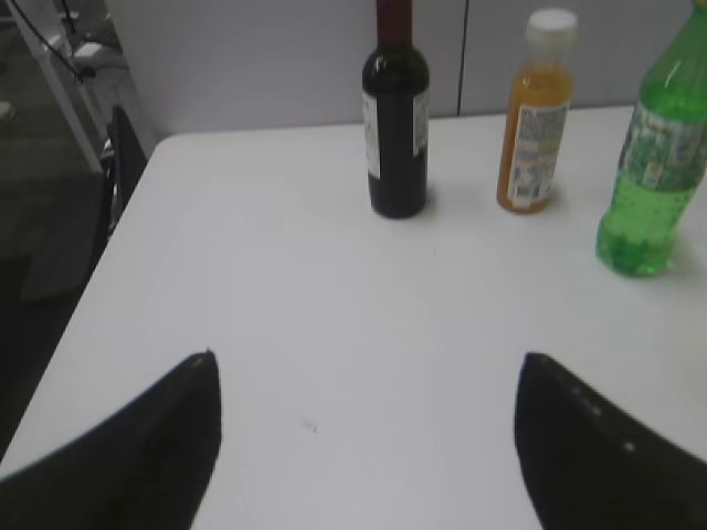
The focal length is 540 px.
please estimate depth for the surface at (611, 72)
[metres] 0.628
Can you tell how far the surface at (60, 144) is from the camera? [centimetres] 195.6
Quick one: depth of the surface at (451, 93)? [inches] 25.5
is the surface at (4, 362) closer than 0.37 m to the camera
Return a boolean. False
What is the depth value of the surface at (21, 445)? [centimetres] 39.1
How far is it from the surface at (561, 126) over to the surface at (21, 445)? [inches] 19.2
